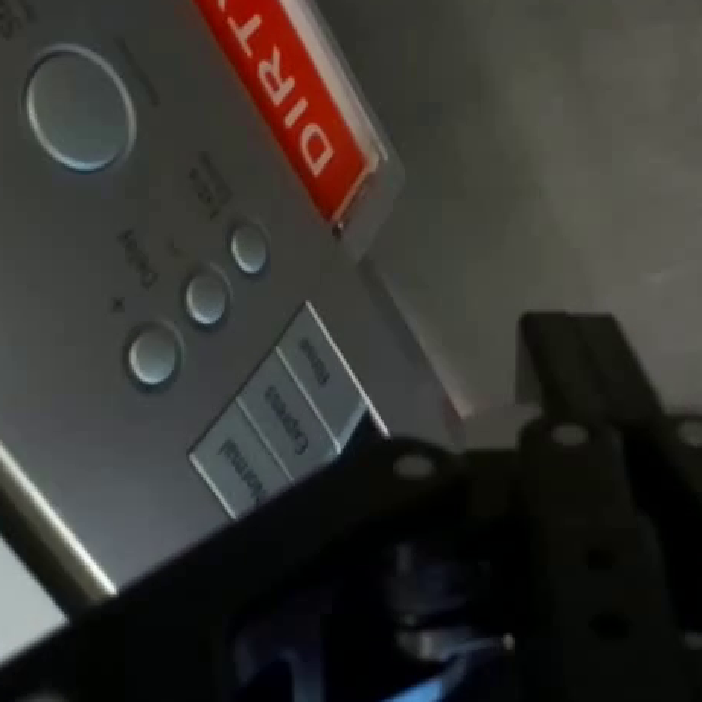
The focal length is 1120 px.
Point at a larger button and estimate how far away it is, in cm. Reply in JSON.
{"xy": [81, 119], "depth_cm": 19.1}
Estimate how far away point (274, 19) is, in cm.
26.2
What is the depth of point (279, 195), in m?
0.23
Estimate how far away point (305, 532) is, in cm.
10.9
